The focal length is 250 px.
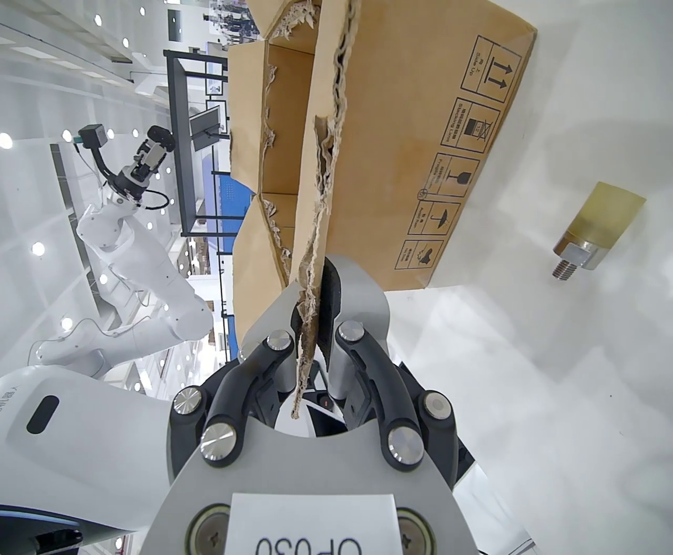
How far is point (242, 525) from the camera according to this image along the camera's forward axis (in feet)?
0.147

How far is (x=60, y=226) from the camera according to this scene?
3.925m

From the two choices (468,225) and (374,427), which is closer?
(374,427)

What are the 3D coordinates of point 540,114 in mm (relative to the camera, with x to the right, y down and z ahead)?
(158, -113, 159)

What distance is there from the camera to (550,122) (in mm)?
154

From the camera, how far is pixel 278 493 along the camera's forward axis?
50 millimetres

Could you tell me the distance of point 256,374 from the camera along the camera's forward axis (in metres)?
0.076

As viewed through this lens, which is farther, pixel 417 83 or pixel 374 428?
pixel 417 83

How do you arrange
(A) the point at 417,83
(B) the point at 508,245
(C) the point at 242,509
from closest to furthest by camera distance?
1. (C) the point at 242,509
2. (A) the point at 417,83
3. (B) the point at 508,245

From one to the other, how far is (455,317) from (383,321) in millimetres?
192

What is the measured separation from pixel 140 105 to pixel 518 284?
7520 mm

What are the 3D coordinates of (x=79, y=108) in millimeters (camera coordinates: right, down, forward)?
(-4074, -2879, 4036)

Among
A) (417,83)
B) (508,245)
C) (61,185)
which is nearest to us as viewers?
(417,83)

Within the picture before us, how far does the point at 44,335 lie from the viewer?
365.1 cm

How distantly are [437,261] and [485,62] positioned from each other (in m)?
0.171

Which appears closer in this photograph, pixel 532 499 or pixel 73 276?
pixel 532 499

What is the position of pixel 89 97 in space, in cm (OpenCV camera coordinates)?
(-408.0, -319.8, 421.8)

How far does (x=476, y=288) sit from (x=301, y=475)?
225mm

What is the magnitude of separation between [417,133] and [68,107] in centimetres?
611.1

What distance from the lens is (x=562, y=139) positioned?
0.148 meters

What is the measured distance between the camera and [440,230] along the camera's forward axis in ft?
0.778

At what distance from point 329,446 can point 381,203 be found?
0.173m

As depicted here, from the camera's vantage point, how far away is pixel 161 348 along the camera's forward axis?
633 mm
